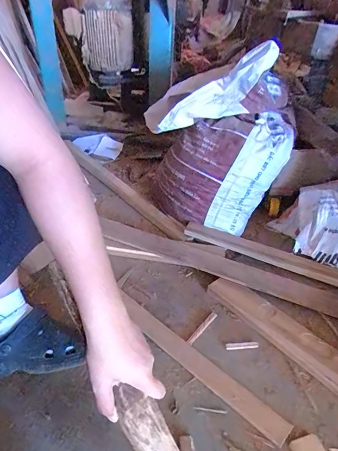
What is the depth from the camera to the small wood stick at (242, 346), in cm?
62.0
